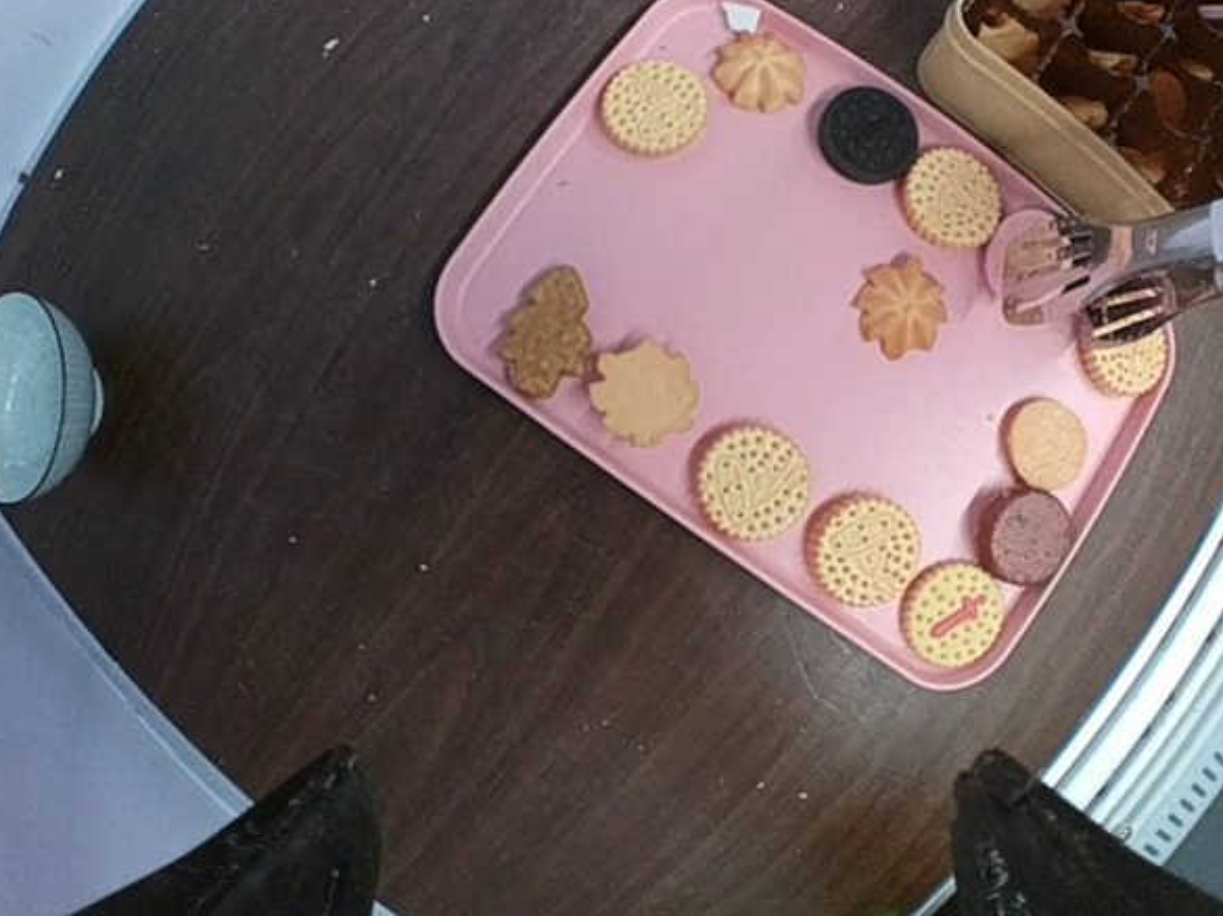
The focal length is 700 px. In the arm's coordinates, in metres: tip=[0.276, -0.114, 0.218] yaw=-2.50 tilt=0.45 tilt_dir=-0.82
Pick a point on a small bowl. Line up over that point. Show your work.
Small bowl: at (51, 404)
Spot straight below the gripper: (691, 571)
Gap right in the picture ~ -0.306 m
Gap up in the picture ~ 0.072 m
Picture right, in the arm's axes = (cos(yaw), sin(yaw)) = (cos(-2.50), sin(-2.50)) = (-0.801, -0.598)
Picture up, in the arm's axes = (-sin(yaw), cos(yaw)) = (0.598, -0.801)
Move = gap right * picture right + gap up * picture up = -0.306 * (-0.801, -0.598) + 0.072 * (0.598, -0.801) = (0.288, 0.125) m
Goal = tip + move = (0.276, -0.114) + (0.288, 0.125) = (0.564, 0.011) m
Distance to move = sqrt(0.288**2 + 0.125**2) = 0.314 m
Lined up before the move (within 0.02 m)? 0.314 >= 0.02, so no
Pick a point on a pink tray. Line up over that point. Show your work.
Pink tray: at (726, 252)
Spot straight below the gripper: (691, 571)
Gap right in the picture ~ 0.016 m
Gap up in the picture ~ 0.138 m
Picture right, in the arm's axes = (cos(yaw), sin(yaw)) = (cos(-2.50), sin(-2.50)) = (-0.801, -0.598)
Picture up, in the arm's axes = (-sin(yaw), cos(yaw)) = (0.598, -0.801)
Move = gap right * picture right + gap up * picture up = 0.016 * (-0.801, -0.598) + 0.138 * (0.598, -0.801) = (0.070, -0.120) m
Goal = tip + move = (0.276, -0.114) + (0.070, -0.120) = (0.346, -0.234) m
Distance to move = sqrt(0.070**2 + (-0.120)**2) = 0.139 m
Lined up before the move (within 0.02 m)? 0.139 >= 0.02, so no
